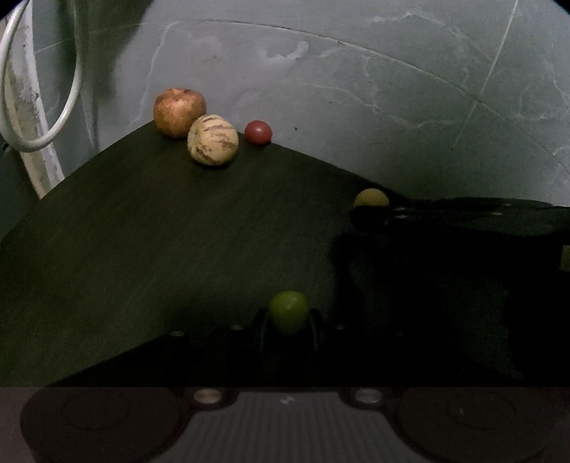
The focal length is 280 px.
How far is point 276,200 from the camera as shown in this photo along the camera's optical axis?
253mm

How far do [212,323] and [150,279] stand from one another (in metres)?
0.056

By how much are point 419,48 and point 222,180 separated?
23.3 centimetres

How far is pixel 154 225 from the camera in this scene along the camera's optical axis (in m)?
0.208

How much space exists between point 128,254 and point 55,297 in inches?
2.76

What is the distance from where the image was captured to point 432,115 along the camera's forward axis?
0.759 ft

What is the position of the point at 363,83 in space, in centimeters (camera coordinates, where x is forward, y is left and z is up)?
(24.1, -7.7, 15.1)

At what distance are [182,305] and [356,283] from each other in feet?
0.423

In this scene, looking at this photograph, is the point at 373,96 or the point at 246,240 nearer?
the point at 246,240

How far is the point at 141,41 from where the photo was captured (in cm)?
28.1

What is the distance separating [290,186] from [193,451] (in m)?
0.250

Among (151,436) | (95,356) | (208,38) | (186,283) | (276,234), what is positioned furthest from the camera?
(208,38)

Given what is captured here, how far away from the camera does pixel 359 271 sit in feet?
0.700

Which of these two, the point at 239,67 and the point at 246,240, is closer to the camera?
the point at 246,240

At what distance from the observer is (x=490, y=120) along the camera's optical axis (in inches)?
7.98

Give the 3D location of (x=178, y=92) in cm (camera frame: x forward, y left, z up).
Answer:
(27.9, 12.6, 16.7)

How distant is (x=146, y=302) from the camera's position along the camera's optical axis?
163 mm

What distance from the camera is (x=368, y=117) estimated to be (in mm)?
263

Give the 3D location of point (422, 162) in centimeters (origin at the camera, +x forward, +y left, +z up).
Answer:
(26.9, -15.0, 7.8)

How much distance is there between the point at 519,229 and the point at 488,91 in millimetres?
201

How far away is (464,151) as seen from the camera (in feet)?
0.781

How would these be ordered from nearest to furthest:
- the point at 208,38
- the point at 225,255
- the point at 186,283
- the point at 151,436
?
the point at 151,436 < the point at 186,283 < the point at 225,255 < the point at 208,38

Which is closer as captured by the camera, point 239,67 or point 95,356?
point 95,356
